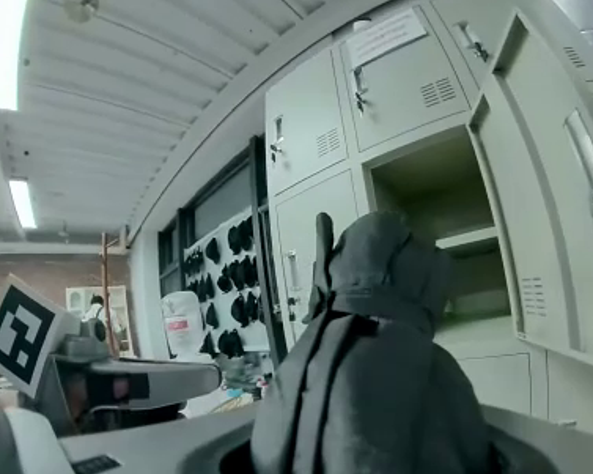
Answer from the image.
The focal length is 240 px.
> What's the camera's distance to point 213,274? Use a full sentence.
The range from the camera to point 213,274 is 249.0 cm.
> How far is point 430,213 from where the picture was taken? Use a full sentence.
Relative to the camera, point 430,213 sits at a depth of 74.8 cm.
> Tell me the distance from the viewpoint to point 268,221. Use a full sentence.
Seen from the camera, point 268,221 lies at a depth of 189.2 cm.
> Compute the depth of point 189,372 in camera coordinates. Use a full sentence.
The depth of point 189,372 is 16.8 cm.
> Given point 405,87 and point 534,284, return the one farther from the camera. Use a full sentence.
Of the pair point 405,87 and point 534,284, the one farther out is point 405,87.
> Tell me the distance from the viewpoint to point 220,277. Use a full sentence.
The distance between the camera and point 220,277 comes out to 225.5 cm.
